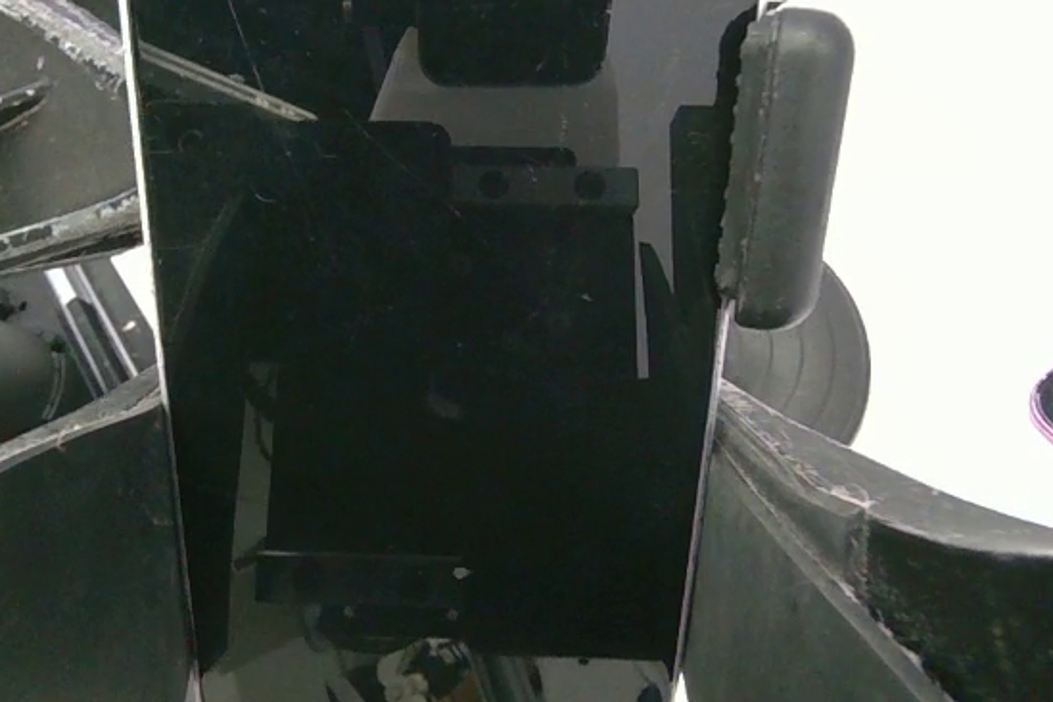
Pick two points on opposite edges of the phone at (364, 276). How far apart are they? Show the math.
Real size ~ 6.0 cm
Endpoints: (154, 276), (712, 276)
Size in pixels = 712 - 154 = 558 px
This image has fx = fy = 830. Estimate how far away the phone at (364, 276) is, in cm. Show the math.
Depth = focal length * real size / size in pixels = 830 * 6.0 / 558 = 8.9 cm
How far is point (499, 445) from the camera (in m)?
0.093
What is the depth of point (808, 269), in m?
0.086
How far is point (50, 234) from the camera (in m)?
0.127
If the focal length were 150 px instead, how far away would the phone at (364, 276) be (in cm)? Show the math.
Depth = focal length * real size / size in pixels = 150 * 6.0 / 558 = 1.6 cm
